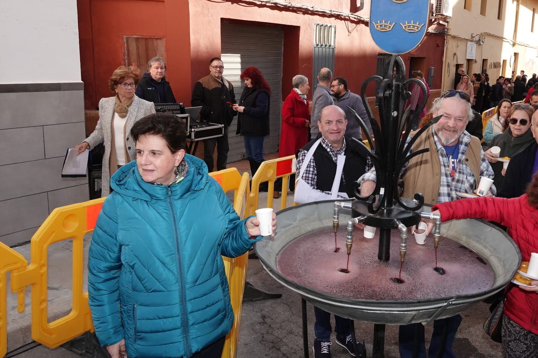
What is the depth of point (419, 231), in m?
2.852
